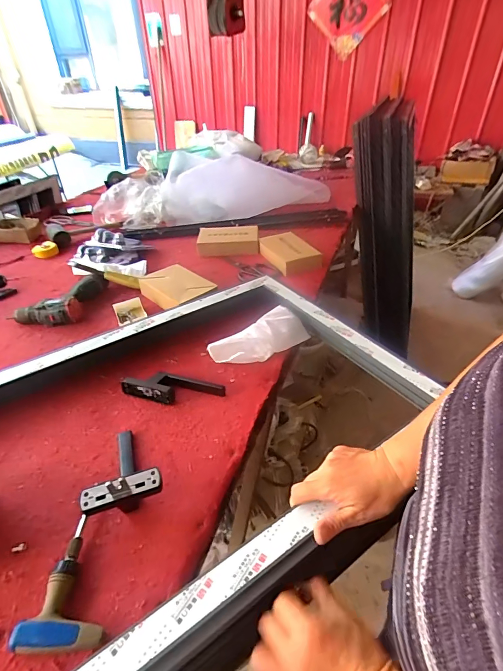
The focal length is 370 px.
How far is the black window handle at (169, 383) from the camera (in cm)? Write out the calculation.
Opposite edges: (125, 378), (224, 396)
True size ≈ 18.0 cm
Size in pixels = √((224 - 125)² + (396 - 378)²) = 101 px
Distance from the camera = focal length × true size / size in pixels = 370 × 18.0 / 101 = 65.9 cm
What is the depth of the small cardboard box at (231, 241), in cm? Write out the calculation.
Opposite edges: (196, 243), (258, 240)
True size ≈ 20.1 cm
Size in pixels = √((258 - 196)² + (243 - 240)²) = 62 px
Distance from the camera = focal length × true size / size in pixels = 370 × 20.1 / 62 = 120.0 cm
